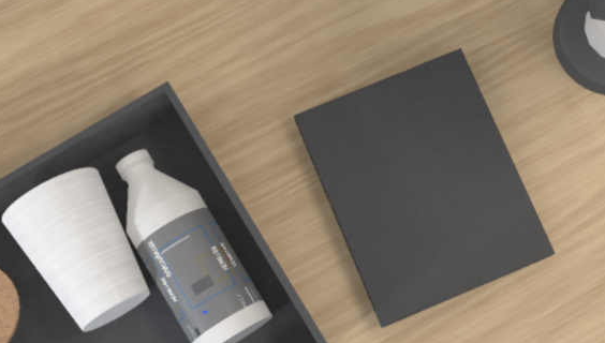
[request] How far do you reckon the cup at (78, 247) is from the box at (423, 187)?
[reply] 11.6 inches.
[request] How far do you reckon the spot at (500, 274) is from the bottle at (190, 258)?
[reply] 10.4 inches.
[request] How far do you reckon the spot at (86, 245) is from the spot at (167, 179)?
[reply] 3.5 inches.
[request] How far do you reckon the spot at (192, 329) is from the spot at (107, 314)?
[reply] 2.8 inches.
